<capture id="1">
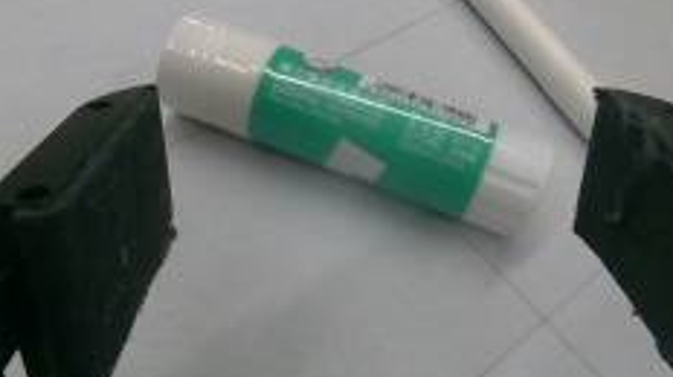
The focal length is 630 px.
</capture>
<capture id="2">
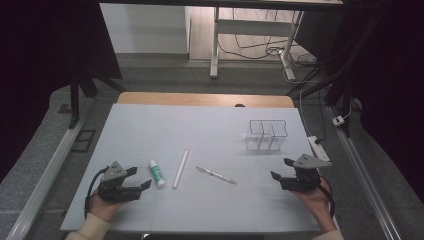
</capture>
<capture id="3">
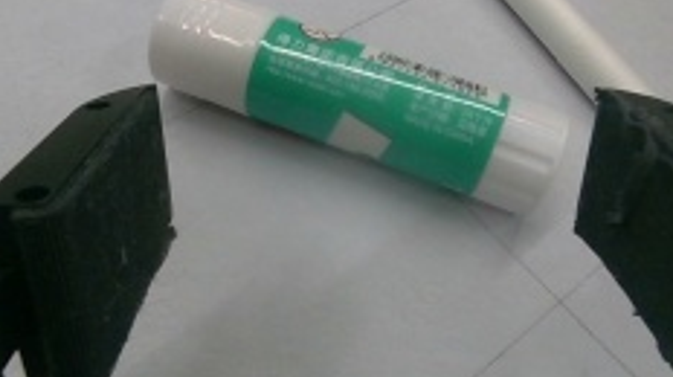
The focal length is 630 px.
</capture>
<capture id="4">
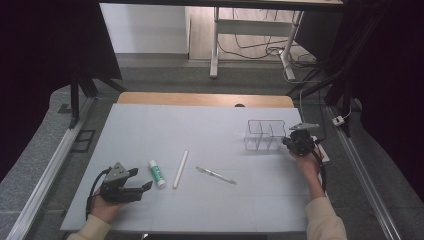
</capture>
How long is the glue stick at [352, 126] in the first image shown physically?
9.4 centimetres.
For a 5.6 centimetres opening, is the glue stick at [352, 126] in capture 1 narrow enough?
Yes.
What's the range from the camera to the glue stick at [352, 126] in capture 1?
14.7 centimetres.
